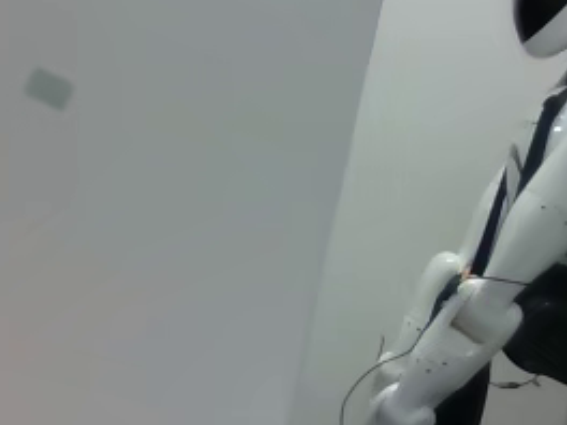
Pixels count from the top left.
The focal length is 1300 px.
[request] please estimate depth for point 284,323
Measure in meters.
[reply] 0.896
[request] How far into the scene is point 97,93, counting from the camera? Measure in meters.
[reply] 0.896
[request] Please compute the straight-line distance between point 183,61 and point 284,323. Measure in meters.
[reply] 0.192
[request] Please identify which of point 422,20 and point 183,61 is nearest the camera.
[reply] point 183,61
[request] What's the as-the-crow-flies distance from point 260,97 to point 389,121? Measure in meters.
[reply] 1.776
